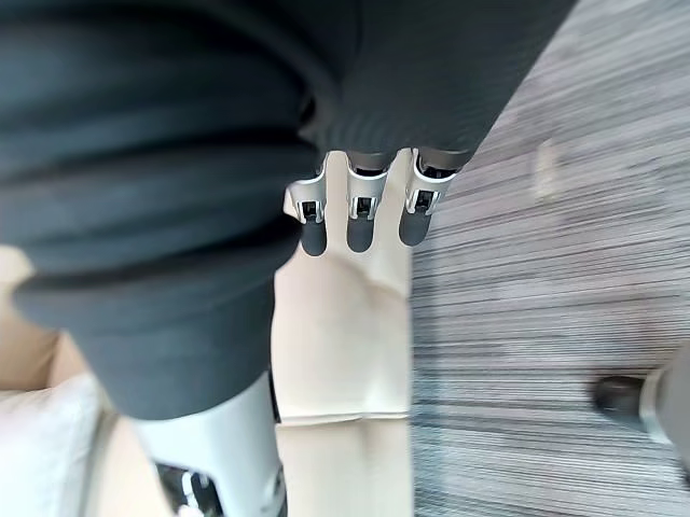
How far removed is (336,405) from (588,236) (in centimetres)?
45.5

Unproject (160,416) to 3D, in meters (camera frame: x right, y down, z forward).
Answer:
(-0.038, 0.031, 0.070)

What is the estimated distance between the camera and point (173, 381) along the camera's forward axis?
67 millimetres

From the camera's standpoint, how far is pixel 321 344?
1.212ft

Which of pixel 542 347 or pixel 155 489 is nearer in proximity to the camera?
pixel 155 489

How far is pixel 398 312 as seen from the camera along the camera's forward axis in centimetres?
56.2

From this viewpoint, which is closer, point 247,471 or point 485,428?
point 247,471

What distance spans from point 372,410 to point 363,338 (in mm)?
98

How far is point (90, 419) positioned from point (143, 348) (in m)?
0.46

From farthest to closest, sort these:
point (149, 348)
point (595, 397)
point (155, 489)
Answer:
point (595, 397) → point (155, 489) → point (149, 348)

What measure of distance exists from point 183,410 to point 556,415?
0.57 metres

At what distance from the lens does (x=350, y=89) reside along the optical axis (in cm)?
6.2

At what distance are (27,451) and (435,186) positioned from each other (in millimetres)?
498

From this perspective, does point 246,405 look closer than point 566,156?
Yes

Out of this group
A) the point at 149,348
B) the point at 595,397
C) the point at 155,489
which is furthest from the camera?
the point at 595,397

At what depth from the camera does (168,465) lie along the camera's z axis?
7.5 centimetres

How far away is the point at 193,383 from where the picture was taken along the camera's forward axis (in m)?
0.07

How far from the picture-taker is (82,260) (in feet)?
0.18

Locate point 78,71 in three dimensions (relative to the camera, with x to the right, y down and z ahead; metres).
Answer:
(-0.032, -0.025, 0.040)

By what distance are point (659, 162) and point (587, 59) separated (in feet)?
0.74

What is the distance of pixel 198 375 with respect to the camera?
0.221 feet

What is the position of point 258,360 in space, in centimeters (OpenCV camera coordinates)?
(-1.8, 2.1, 7.6)

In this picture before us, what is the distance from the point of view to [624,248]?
471 mm
